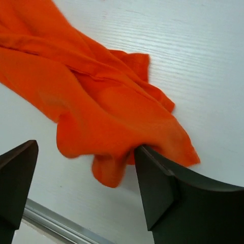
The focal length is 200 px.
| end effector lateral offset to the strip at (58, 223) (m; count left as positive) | 0.04 |
